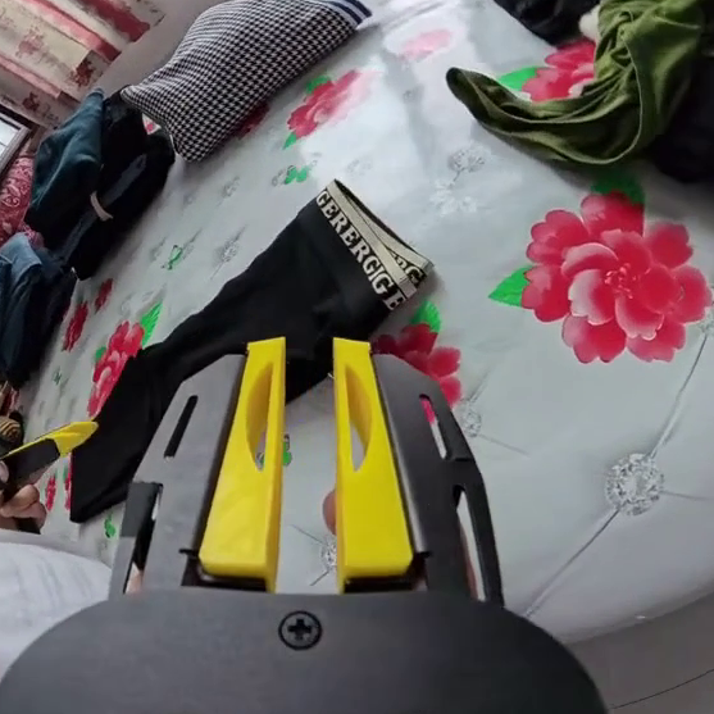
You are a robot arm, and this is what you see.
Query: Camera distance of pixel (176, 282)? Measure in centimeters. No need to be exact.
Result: 48 cm
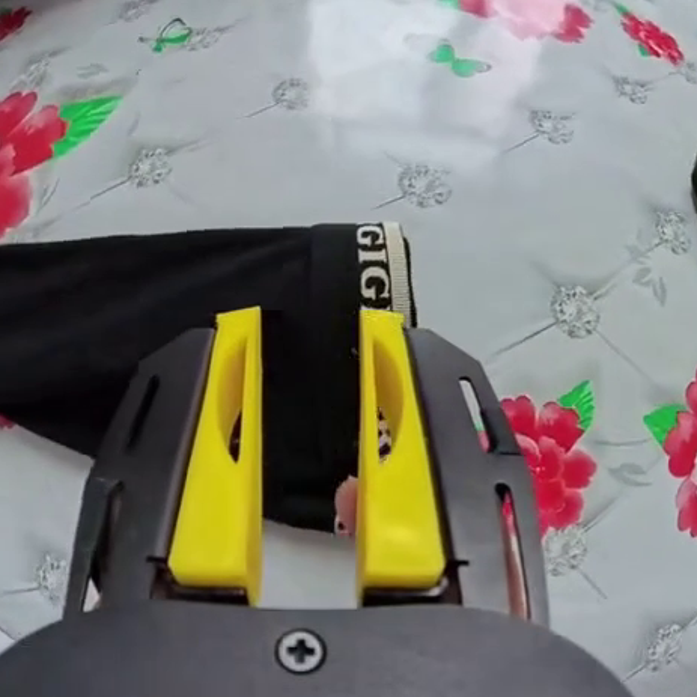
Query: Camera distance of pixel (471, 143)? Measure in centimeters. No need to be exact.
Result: 27 cm
